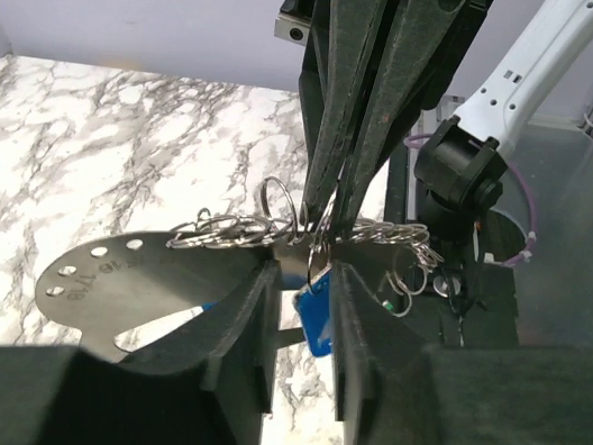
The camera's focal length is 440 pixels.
Are the camera and the spot at pixel (x=164, y=91) separated by more than 44 in? Answer yes or no.
no

I want to know how far the spot at pixel (x=149, y=206) is from the camera. Answer in inches.
Maybe 22.4 in.

How much is the distance from the spot at pixel (x=164, y=91) to the spot at pixel (x=227, y=235), in inches?
I get 26.2 in.

What's the depth of the spot at pixel (x=227, y=235) in this frame, in inches?
Close to 5.9 in.

